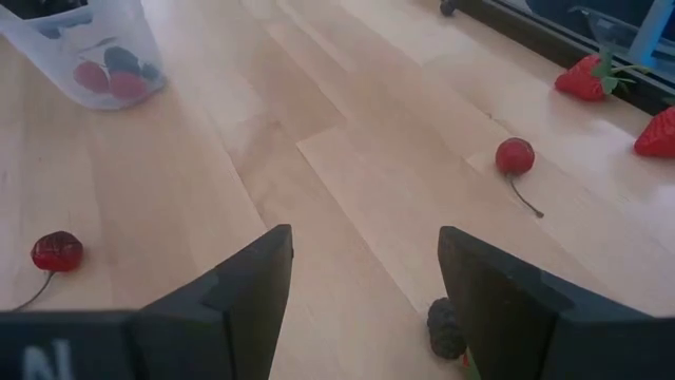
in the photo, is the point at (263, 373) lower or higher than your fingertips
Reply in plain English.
The point at (263, 373) is lower in the photo.
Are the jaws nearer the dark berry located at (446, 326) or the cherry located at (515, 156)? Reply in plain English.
The dark berry, it's closer.
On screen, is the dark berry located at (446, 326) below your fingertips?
Yes.
